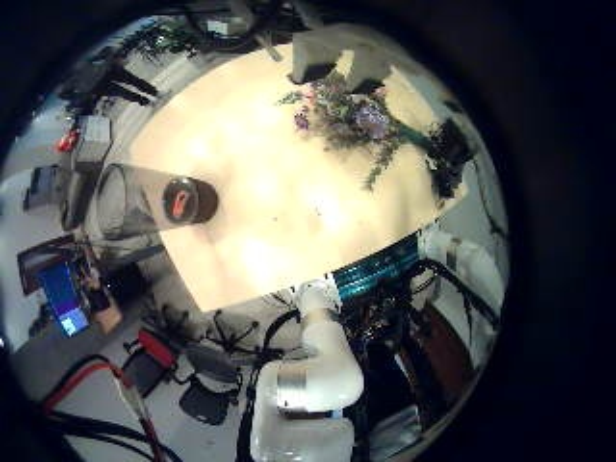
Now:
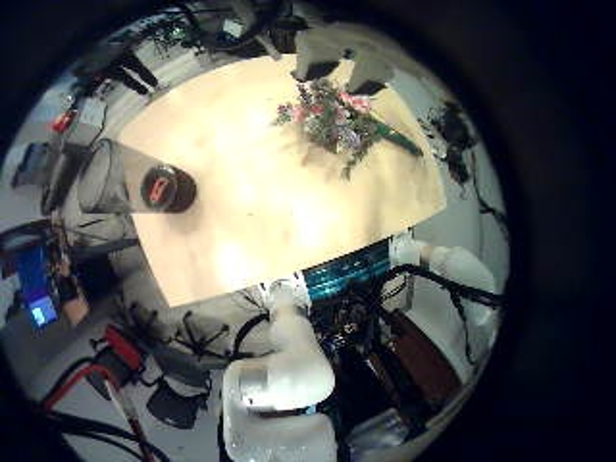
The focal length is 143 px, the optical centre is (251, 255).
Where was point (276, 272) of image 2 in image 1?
[306, 273]
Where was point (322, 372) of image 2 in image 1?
[353, 375]
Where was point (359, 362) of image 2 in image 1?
[388, 361]
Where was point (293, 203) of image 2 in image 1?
[318, 201]
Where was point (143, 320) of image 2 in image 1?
[174, 320]
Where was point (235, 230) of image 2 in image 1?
[261, 234]
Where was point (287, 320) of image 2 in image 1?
[319, 323]
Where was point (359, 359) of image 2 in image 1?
[387, 355]
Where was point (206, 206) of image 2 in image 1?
[230, 213]
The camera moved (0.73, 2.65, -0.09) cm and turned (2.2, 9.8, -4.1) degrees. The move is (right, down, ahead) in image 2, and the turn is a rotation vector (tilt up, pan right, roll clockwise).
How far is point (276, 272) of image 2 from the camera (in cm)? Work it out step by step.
In image 1: (306, 273)
Lens distortion: small
With the camera's turn undone = (306, 273) rotated by (-2.2, -9.8, 4.1) degrees = (278, 280)
Parallax in y = 280 - 272 = 8 px, too small to triangulate
Estimated depth ≈ 38.4 cm
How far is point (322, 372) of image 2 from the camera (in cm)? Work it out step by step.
In image 1: (353, 375)
Lens distortion: too large to triangulate
Estimated depth ≈ 14.9 cm
